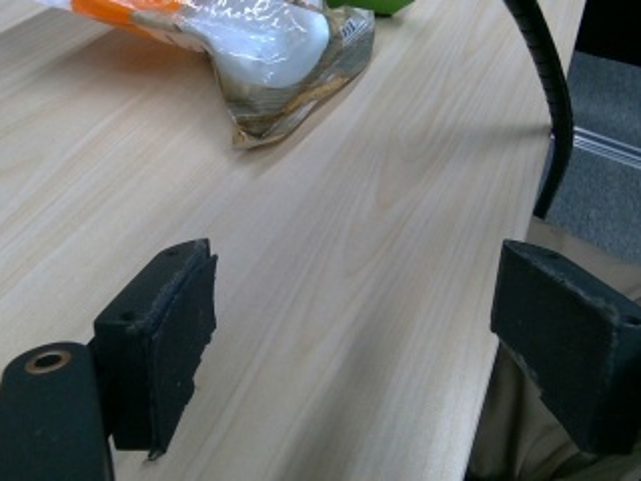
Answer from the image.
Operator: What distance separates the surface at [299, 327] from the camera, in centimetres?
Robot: Somewhere near 18 centimetres.
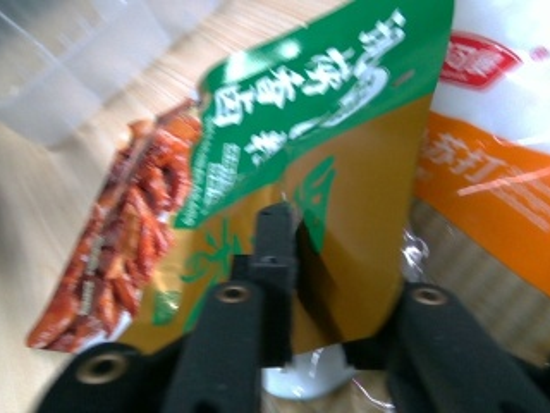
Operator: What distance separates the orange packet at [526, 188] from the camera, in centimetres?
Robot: Somewhere near 12 centimetres.
